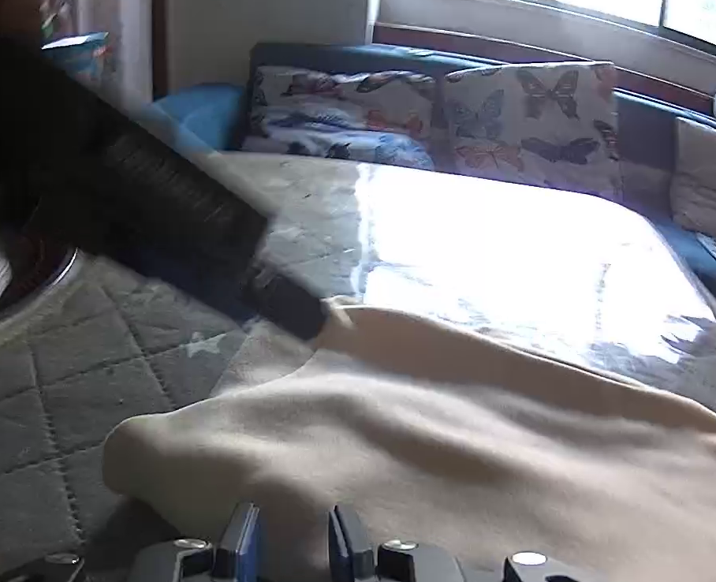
Is the spot at pixel (x=449, y=234) nearer to the camera than the grey quilted star-print mat @ (x=17, y=399), or the other way round?
Answer: the grey quilted star-print mat @ (x=17, y=399)
Is the cream garment @ (x=490, y=430) at less than 10 cm from the camera?
Answer: no
I need to know which of the spot at pixel (x=358, y=448) and the spot at pixel (x=326, y=152) is farther from the camera.
Answer: the spot at pixel (x=326, y=152)
Any idea how far the grey quilted star-print mat @ (x=17, y=399) is from the cream garment @ (x=490, y=430)? Give it in centimeters.
Answer: ~21.9 cm
Give me the direct distance from the spot at pixel (x=449, y=234) to the spot at pixel (x=289, y=79). Give it in centimeters.
Answer: ~165.5 cm
How far would I have to move to get from the spot at pixel (x=137, y=251) to the spot at pixel (x=326, y=152) in a straight line? Give it in centimeters.
Answer: ~164.7 cm
Depth-wise, which is further back, the spot at pixel (x=289, y=79) or the spot at pixel (x=148, y=222)?
Answer: the spot at pixel (x=289, y=79)
